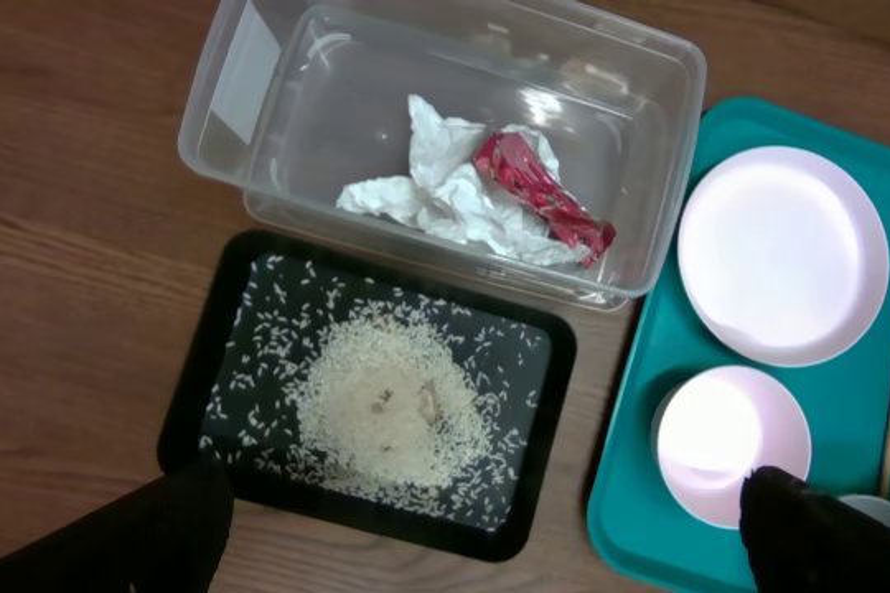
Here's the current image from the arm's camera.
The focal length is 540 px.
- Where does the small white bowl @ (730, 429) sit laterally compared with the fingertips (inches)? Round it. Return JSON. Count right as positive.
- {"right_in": 8}
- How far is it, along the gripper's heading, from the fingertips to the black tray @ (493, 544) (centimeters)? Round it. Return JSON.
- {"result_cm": 22}
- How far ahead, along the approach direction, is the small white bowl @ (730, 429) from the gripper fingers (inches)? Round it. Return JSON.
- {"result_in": 11}
